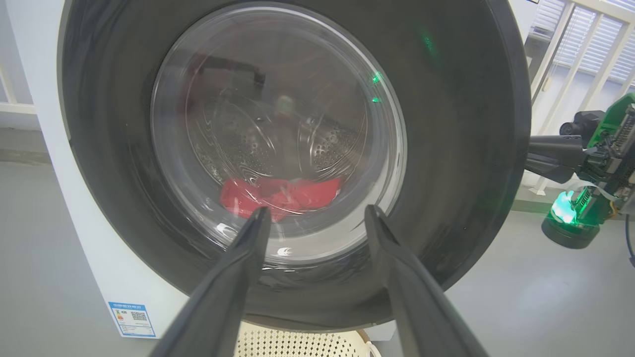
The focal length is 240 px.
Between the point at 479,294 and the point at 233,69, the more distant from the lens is the point at 479,294.
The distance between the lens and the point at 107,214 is 0.309 m.
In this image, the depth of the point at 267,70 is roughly 0.315 m.
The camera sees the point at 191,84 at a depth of 0.306 m.
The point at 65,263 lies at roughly 0.653 m from the camera.
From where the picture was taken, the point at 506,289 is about 0.817 m away.
